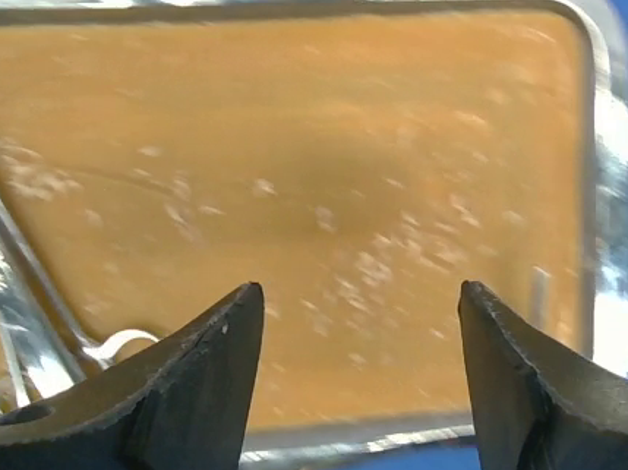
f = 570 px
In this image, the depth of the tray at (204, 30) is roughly 194 millimeters.
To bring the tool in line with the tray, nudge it left.
